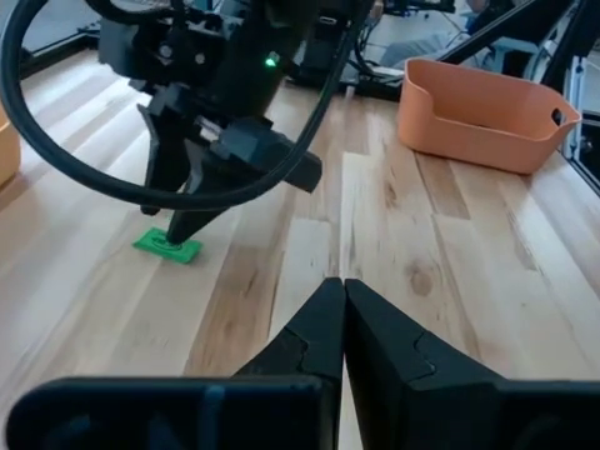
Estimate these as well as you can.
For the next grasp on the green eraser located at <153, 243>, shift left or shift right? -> Left
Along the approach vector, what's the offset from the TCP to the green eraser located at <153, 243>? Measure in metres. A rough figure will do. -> 0.18 metres
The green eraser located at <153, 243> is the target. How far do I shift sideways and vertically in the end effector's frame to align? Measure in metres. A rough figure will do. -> 0.13 metres to the left and 0.06 metres down
